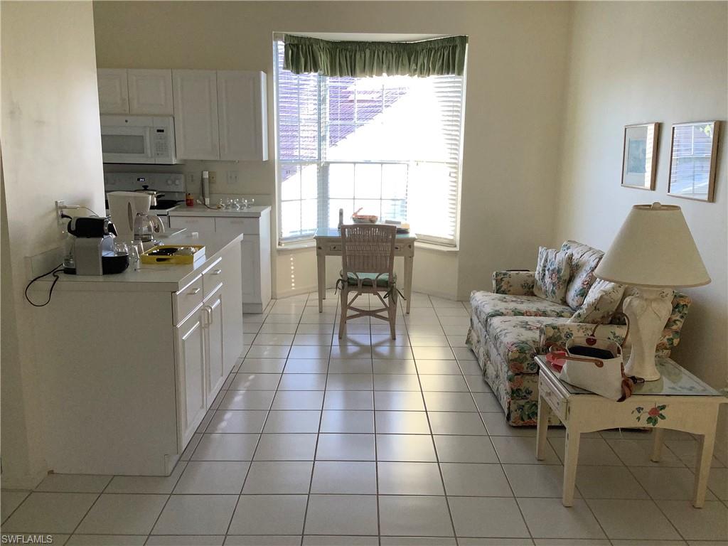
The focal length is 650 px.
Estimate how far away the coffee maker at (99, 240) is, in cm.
300.3
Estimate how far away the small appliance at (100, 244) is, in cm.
300.3
